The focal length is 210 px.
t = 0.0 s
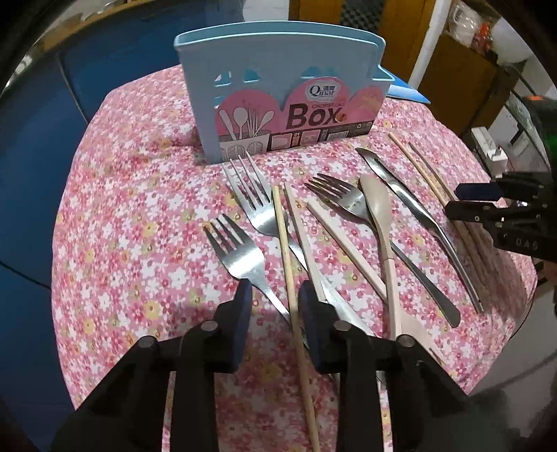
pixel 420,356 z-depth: 56 millimetres
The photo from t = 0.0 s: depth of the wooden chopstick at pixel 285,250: 142 millimetres
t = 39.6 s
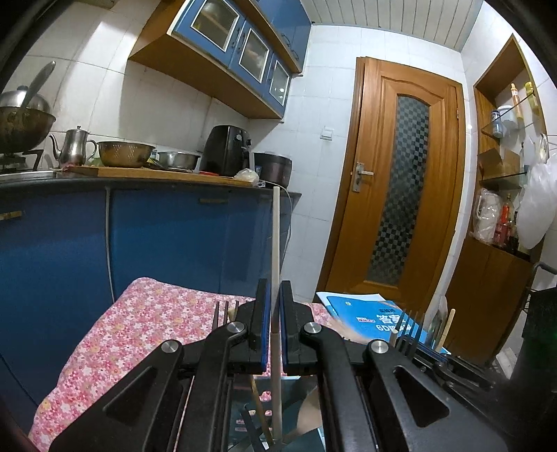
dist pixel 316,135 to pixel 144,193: 1255 millimetres
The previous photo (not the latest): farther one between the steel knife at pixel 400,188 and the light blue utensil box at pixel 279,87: the steel knife
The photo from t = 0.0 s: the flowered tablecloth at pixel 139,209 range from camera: 153 millimetres
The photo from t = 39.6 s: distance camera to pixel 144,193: 423 millimetres
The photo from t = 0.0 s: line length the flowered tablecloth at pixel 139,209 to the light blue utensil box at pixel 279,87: 145 millimetres
